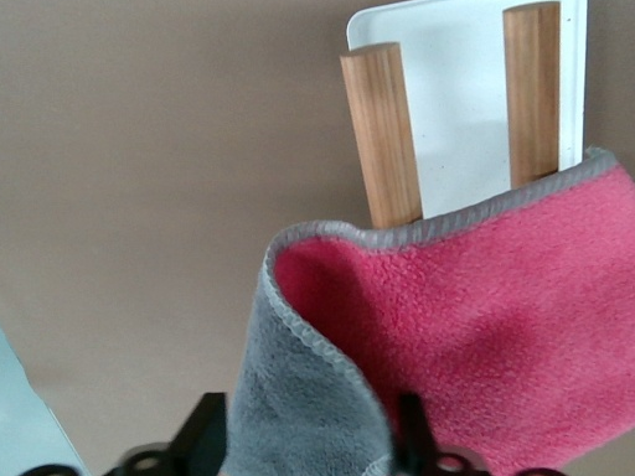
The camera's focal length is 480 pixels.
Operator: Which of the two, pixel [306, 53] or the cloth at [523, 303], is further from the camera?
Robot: Pixel [306, 53] is the more distant one.
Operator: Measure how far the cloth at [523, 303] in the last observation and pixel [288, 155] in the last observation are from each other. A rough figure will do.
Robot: Straight line: 0.17 metres.
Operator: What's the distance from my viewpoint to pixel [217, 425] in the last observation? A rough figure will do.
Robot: It's roughly 0.15 metres from the lens.
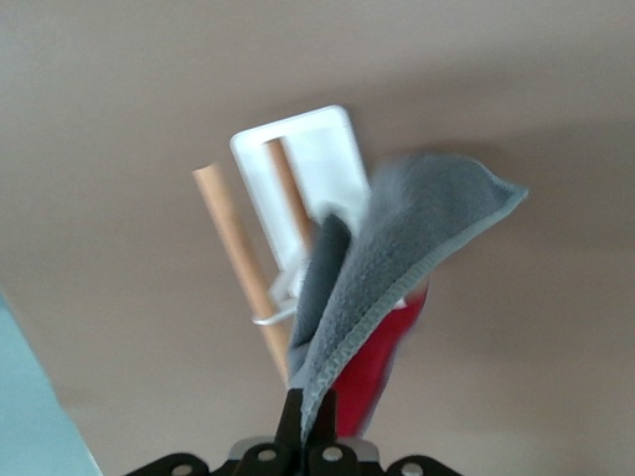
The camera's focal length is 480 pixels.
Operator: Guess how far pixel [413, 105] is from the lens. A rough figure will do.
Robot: Depth: 0.39 metres.
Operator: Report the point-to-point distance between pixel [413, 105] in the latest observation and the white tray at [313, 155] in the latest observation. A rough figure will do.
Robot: 0.10 metres
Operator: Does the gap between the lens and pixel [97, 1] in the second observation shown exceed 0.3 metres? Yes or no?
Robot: Yes
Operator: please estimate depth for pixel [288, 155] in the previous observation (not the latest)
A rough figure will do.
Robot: It's roughly 0.28 metres from the lens.
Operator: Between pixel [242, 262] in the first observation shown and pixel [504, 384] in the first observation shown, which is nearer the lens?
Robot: That's pixel [504, 384] in the first observation shown.
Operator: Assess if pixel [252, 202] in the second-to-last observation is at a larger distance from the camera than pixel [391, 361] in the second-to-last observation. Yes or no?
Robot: Yes
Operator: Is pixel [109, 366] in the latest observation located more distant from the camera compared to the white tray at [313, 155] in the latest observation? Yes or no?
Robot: Yes
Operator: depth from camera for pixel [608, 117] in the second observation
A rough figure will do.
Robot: 0.36 metres or so.
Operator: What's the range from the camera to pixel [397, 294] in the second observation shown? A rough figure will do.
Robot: 0.16 metres, roughly.
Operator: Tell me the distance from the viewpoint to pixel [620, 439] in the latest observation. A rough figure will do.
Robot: The camera is 0.49 metres from pixel [620, 439] in the latest observation.
